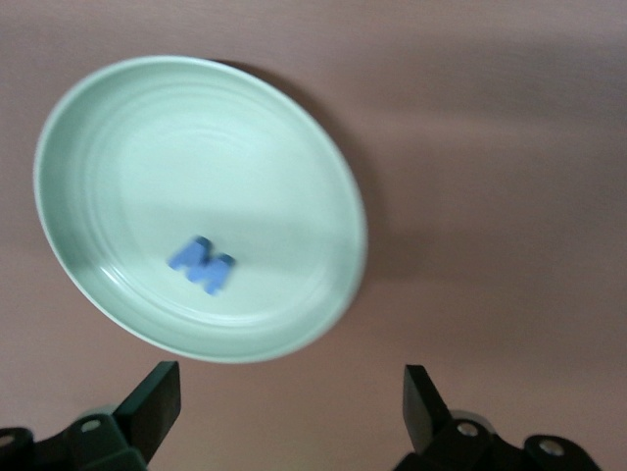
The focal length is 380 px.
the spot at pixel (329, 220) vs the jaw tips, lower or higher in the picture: Higher
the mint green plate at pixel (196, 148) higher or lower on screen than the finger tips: Higher
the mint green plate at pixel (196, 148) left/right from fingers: 6 cm left
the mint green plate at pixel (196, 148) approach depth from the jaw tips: 7 cm
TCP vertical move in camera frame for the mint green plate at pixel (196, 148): Up
